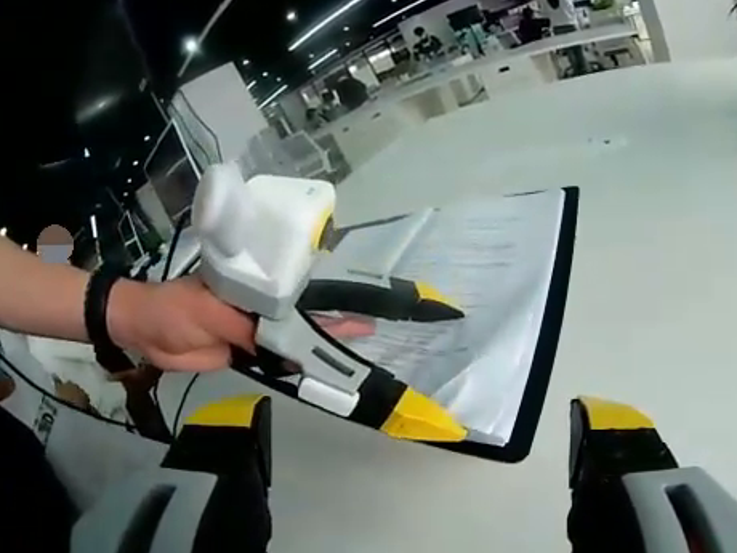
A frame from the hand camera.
Seen from the camera, the spot at <138, 313> lies at a depth of 18.9 cm.
The camera sees the spot at <559, 414> at a depth of 17.1 cm.
The spot at <515, 396> lies at roughly 19.2 cm from the camera.
The distance from the camera to the spot at <308, 36> is 425.1 cm.
The camera depth at the spot at <473, 438> is 19.0 cm.
